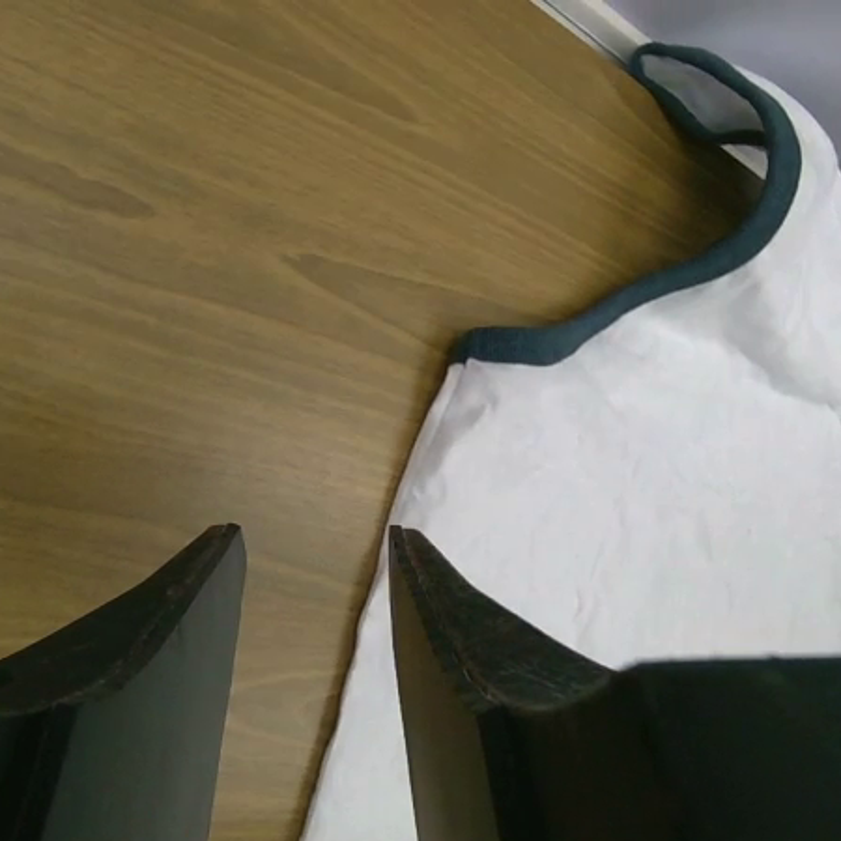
Q: Is the white cloth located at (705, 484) left or right of the gripper, and by how much, in cm? Number only. Count right as positive.
A: 20.0
Q: In order to align with the navy-edged strap located at (548, 344), should the arm translate left or right?
A: right
Q: Would the navy-edged strap located at (548, 344) remain out ahead of the end effector after it moves 40 centimeters forward? (Y/N)
A: N
